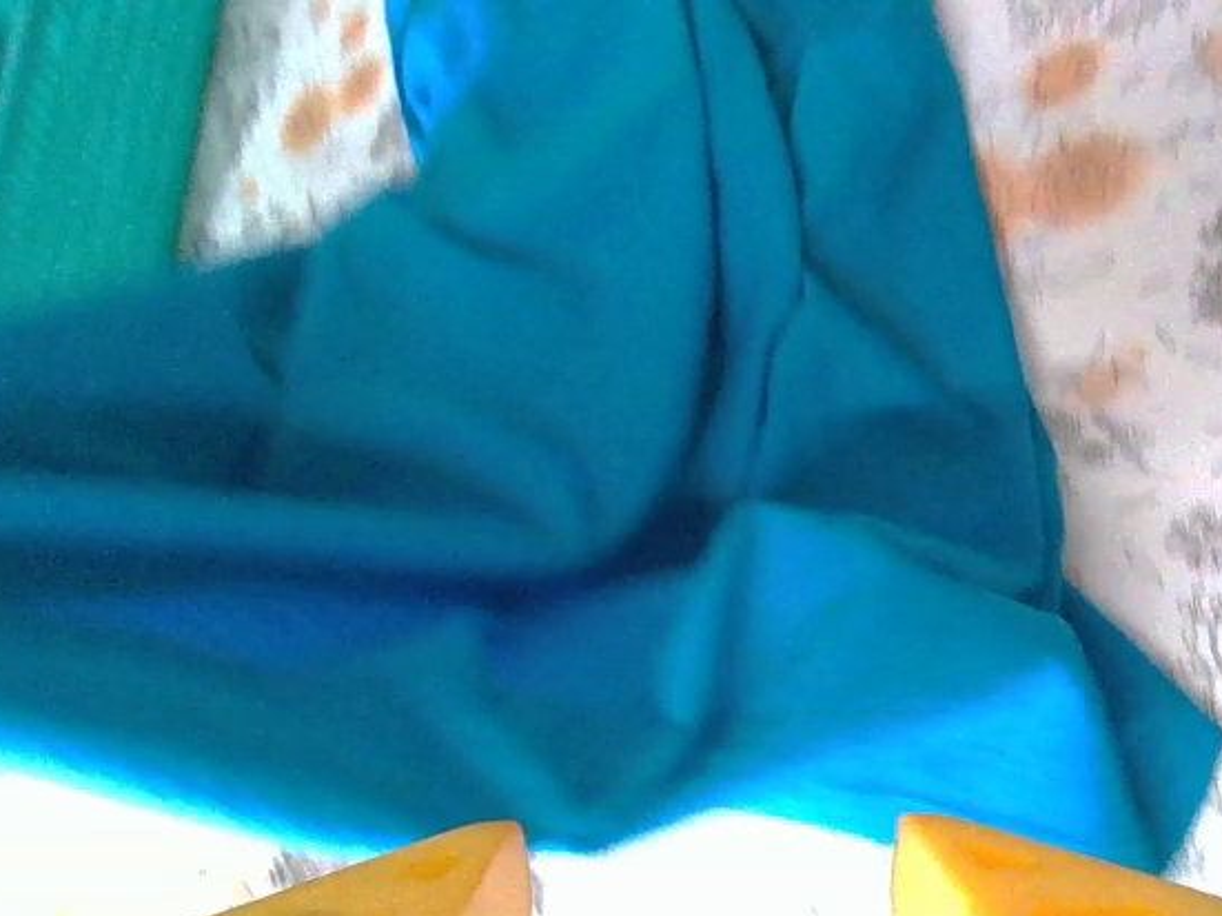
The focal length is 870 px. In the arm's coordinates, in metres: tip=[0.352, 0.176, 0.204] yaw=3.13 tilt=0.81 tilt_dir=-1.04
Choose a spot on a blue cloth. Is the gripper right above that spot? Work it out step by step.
Blue cloth: at (597, 497)
Spot straight below the gripper: (971, 789)
Error right in the image: about -0.097 m
Error up in the image: about 0.083 m
Image right, in the arm's axes = (cos(yaw), sin(yaw)) = (cos(3.13), sin(3.13)) = (-1.000, 0.012)
Image up, in the arm's axes = (-sin(yaw), cos(yaw)) = (-0.012, -1.000)
Move = error right * image right + error up * image up = -0.097 * (-1.000, 0.012) + 0.083 * (-0.012, -1.000) = (0.096, -0.084) m
Target = tip + move = (0.352, 0.176) + (0.096, -0.084) = (0.448, 0.092) m
Length of the move = sqrt(0.096^2 + (-0.084)^2) = 0.128 m
Lined up (within 0.02 m)? 0.128 >= 0.02, so no
